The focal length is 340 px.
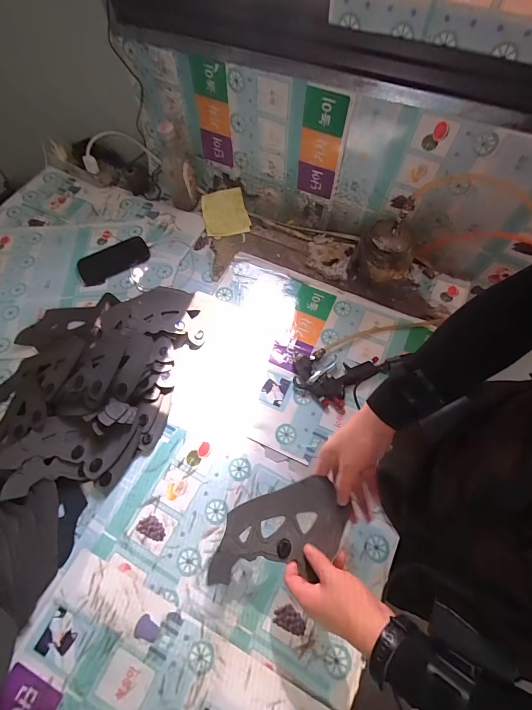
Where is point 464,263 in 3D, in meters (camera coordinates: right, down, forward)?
(0.472, -0.218, 0.815)

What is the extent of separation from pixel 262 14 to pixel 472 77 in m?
0.365

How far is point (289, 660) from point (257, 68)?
3.368ft

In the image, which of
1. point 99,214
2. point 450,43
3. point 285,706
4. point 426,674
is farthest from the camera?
point 99,214

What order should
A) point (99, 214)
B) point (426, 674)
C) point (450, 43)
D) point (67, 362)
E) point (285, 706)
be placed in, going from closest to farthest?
point (426, 674) < point (285, 706) < point (450, 43) < point (67, 362) < point (99, 214)

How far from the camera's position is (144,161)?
3.408ft

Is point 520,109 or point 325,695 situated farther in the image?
point 520,109

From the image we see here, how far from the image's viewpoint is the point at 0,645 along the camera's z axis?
500mm

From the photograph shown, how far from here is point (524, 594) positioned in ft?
1.132

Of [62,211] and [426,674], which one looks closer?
[426,674]

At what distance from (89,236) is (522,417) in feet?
3.224

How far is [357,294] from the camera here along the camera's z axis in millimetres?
802

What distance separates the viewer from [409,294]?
0.800 meters

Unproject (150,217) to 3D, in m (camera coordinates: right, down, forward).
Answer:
(-0.317, -0.375, 0.937)

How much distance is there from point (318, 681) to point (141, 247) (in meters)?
0.920

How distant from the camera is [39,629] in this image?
52.2 cm

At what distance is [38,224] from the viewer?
3.081 feet

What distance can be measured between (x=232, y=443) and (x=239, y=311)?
303 millimetres

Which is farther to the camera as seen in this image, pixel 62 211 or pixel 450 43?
pixel 62 211

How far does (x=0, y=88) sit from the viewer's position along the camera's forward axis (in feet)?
3.610

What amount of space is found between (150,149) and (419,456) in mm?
1011

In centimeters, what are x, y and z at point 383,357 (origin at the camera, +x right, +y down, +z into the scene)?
(24.4, 0.5, 71.1)

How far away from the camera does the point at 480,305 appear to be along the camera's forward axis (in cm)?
42.6
